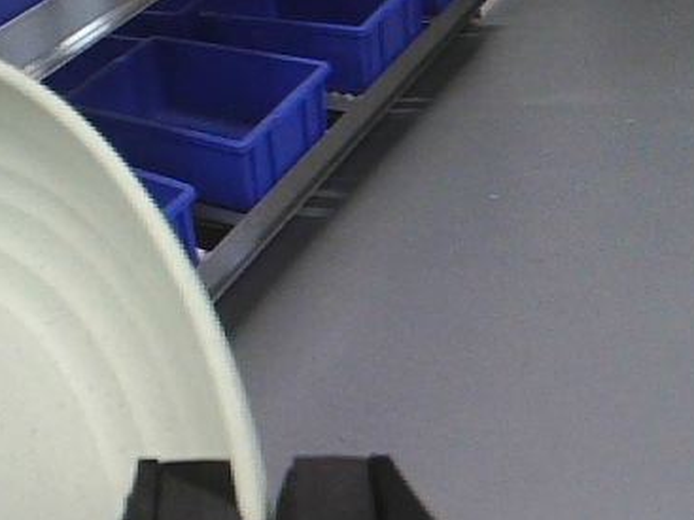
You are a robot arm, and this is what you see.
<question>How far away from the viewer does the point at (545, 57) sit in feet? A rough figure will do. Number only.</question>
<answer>8</answer>
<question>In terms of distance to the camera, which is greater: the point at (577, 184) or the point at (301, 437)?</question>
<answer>point at (577, 184)</answer>
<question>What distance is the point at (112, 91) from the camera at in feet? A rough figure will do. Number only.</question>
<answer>6</answer>
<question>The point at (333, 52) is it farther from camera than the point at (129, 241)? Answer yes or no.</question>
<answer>yes</answer>
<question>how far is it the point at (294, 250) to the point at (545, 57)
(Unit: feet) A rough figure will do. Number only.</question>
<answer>3</answer>
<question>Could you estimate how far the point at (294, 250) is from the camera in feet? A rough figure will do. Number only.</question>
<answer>7</answer>
